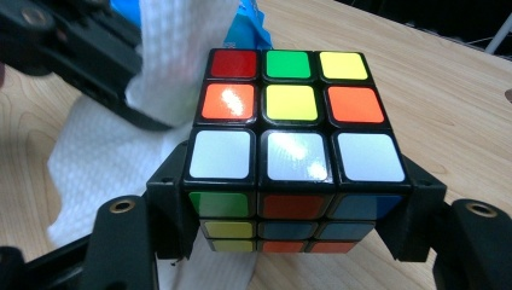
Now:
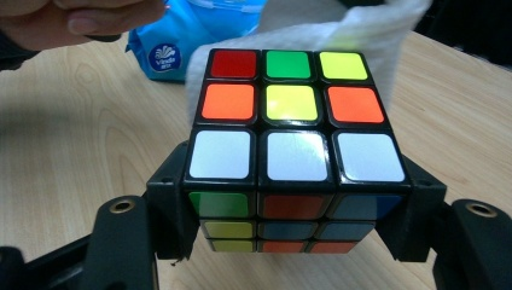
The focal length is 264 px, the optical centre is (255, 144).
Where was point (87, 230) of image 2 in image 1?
[0, 240]
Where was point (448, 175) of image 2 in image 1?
hidden
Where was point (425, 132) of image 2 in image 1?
hidden
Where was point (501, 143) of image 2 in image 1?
[430, 102]
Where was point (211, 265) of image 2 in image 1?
hidden
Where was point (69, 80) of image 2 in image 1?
out of view
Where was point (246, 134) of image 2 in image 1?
moved
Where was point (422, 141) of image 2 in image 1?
hidden
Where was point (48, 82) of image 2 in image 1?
out of view
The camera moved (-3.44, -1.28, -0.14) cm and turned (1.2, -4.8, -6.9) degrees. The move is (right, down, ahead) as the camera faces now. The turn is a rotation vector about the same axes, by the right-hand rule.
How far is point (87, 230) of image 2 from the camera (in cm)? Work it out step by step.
In image 1: (0, 240)
Lens distortion: small
Corrected for the turn = (0, 240) rotated by (-1.2, 4.8, 6.9) degrees = (29, 211)
Shift in x = 29 - 87 = -58 px
Pixels from centre = 29 - 255 = -226 px
Depth = (focal length · move right - pixels from centre · move ahead) / shift = (264 · (-3.44) - (-226) · (-0.14)) / (-58) = (-908.16 - 31.64) / (-58) = -939.8 / (-58) = 16.2 cm
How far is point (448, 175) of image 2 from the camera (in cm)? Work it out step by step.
In image 1: hidden, so can't triangulate
Depth ≈ 21.4 cm
